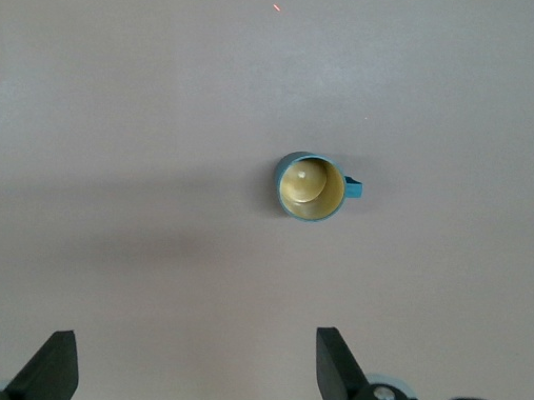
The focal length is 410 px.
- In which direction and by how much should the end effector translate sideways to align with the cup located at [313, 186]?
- It's 14.2 centimeters to the right.
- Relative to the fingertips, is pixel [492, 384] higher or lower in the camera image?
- In the camera image, pixel [492, 384] appears lower than the fingertips.
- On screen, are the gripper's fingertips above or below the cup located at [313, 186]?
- In the image, the gripper's fingertips are below the cup located at [313, 186].
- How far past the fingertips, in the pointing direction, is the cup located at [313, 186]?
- 41.8 centimeters forward.
